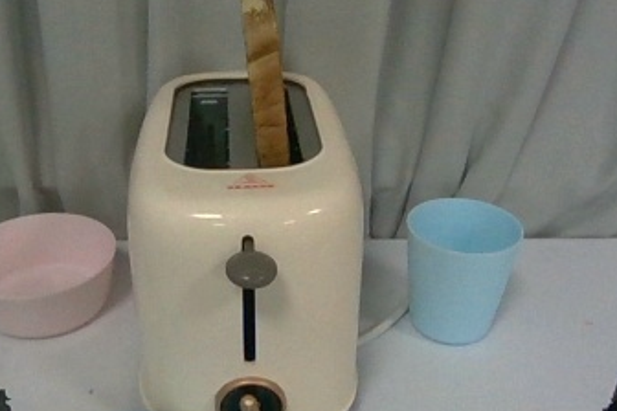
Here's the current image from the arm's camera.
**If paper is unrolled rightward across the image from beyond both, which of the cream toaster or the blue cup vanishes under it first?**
the cream toaster

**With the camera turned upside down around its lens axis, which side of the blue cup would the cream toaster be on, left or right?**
right

